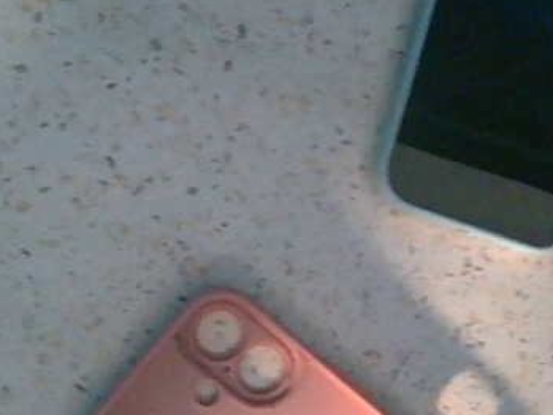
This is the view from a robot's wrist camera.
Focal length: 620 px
Looking through the camera, the point at column 306, row 102 is about 20.1 cm away.
Relative to the camera, the point at column 389, row 366 sits at a depth of 20.3 cm.
The point at column 163, row 206 is at a depth of 19.1 cm.
The distance from the camera to the point at column 116, row 342 is 18.6 cm.
distance from the point at column 306, row 102 to the point at column 495, row 64 is roughly 6.4 cm
The real-world distance between the point at column 183, row 243 and the point at column 116, row 342 is approximately 3.6 cm.
The distance of the point at column 389, row 366 from the point at column 163, row 206 is about 9.1 cm.
